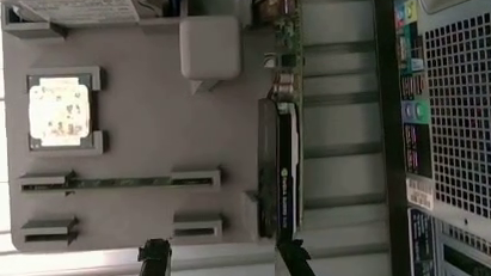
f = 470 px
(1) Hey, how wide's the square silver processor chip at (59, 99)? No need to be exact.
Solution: My estimate is 4cm.
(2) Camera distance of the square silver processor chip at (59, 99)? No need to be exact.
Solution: Looks like 34cm.
